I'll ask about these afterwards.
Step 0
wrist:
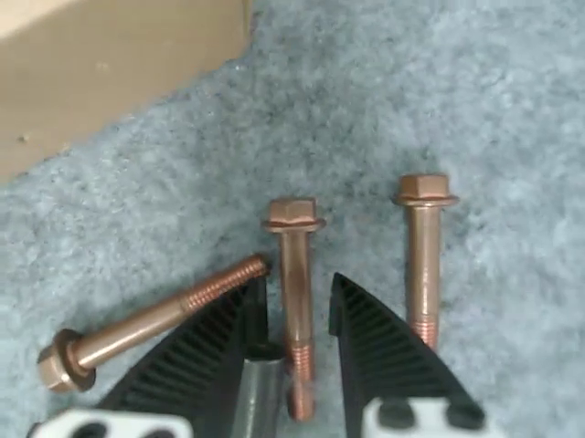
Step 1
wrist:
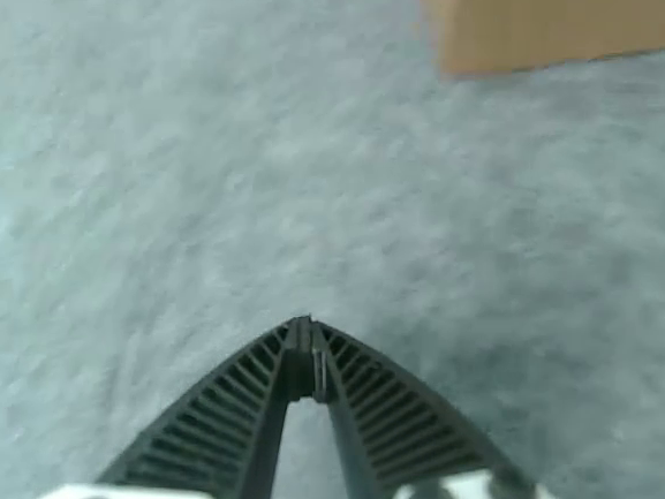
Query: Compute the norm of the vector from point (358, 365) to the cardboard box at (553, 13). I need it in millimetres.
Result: That's roughly 197 millimeters.
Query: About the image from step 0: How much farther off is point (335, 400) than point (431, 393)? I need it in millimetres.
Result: Roughly 63 millimeters farther from the camera.
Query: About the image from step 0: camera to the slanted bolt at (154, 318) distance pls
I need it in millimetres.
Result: That's 130 millimeters.
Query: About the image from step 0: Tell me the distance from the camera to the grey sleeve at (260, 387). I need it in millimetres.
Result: 129 millimeters.
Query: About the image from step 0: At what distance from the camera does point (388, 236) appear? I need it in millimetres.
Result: That's 145 millimeters.
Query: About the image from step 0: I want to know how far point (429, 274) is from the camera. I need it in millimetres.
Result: Roughly 136 millimeters from the viewpoint.
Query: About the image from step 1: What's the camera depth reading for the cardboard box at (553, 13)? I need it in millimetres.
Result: I'd say 228 millimeters.
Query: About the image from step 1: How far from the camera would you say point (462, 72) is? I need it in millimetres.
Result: 244 millimeters from the camera.
